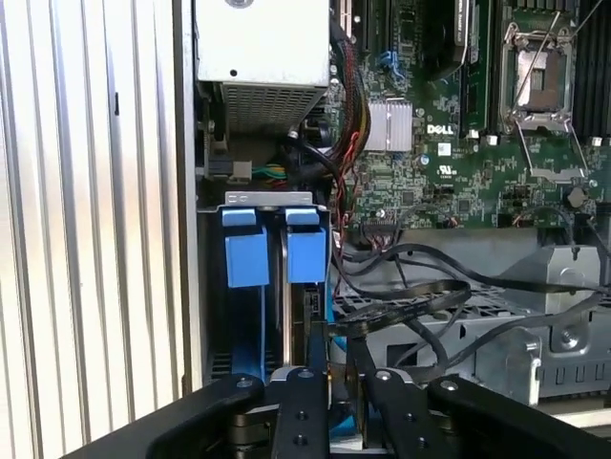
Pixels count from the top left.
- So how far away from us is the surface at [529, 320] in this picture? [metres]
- 0.254 metres
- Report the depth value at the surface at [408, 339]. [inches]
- 10.9 inches
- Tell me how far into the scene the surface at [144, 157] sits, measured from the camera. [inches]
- 12.5 inches
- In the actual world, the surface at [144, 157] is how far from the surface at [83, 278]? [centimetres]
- 11.3 centimetres
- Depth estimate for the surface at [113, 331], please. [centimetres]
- 32.1 centimetres
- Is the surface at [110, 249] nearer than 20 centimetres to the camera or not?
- No
